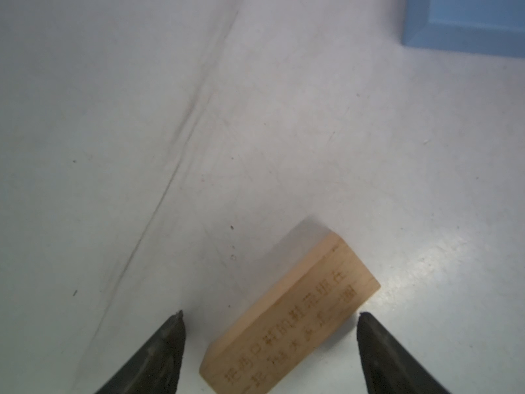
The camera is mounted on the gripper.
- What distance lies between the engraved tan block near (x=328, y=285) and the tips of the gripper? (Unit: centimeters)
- The engraved tan block near (x=328, y=285) is located 3.4 centimeters from the end effector's fingertips.
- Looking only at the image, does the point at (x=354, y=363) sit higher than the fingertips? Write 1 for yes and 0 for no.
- 0.
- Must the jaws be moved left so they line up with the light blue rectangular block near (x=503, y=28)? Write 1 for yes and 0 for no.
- 0
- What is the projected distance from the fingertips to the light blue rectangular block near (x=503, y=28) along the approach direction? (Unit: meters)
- Projected onto the approach axis, the distance from the fingertips to the light blue rectangular block near (x=503, y=28) comes to 0.028 meters.
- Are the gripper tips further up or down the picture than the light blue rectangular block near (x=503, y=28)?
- In the picture, the gripper tips appear further down.
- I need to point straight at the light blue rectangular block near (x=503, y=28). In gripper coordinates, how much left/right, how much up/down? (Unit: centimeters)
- In the gripper's frame, pointing the fingers straight at the light blue rectangular block near (x=503, y=28) calls for a shift of 8.1 centimeters right and 10.2 centimeters up.
